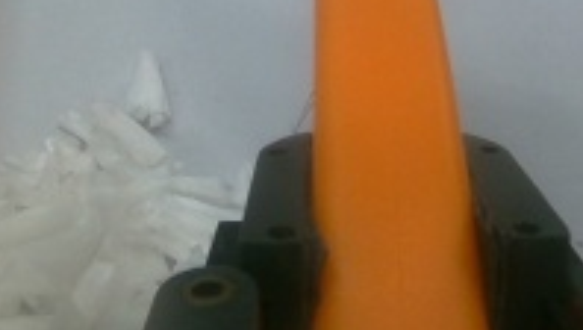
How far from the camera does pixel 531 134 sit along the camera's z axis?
7.19 inches

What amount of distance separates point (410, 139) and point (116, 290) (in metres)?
0.095

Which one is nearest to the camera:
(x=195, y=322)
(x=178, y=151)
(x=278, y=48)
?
(x=195, y=322)

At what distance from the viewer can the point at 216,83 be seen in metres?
0.204

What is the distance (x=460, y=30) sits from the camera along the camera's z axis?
209mm

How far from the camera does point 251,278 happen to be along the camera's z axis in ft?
0.259

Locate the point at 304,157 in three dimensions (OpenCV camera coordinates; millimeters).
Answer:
(2, -1, 110)

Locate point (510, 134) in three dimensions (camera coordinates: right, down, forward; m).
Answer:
(0.064, -0.009, 0.183)

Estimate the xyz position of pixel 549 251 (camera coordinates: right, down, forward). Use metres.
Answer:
(0.031, 0.010, 0.075)

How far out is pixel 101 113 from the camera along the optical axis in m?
0.200

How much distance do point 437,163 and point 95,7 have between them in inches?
6.89

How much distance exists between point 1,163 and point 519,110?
15.4 cm

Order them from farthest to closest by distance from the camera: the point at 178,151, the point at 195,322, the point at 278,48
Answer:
the point at 278,48, the point at 178,151, the point at 195,322

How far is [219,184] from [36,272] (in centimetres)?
5.2

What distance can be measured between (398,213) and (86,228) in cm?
11.0

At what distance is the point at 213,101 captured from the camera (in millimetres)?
200

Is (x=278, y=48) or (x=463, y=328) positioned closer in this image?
(x=463, y=328)

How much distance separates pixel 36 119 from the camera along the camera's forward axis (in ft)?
0.661

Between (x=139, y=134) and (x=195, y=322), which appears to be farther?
(x=139, y=134)

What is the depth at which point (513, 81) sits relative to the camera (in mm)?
195

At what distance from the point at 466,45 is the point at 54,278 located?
0.462ft

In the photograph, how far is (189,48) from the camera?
214 mm

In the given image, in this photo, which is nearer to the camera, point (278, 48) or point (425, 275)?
point (425, 275)
